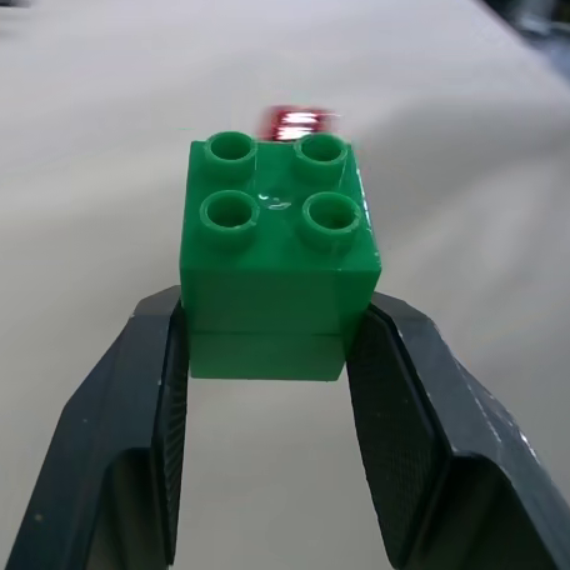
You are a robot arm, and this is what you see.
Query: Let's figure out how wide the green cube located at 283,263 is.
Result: about 3.2 cm
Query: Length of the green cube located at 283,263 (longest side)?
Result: about 4.7 cm
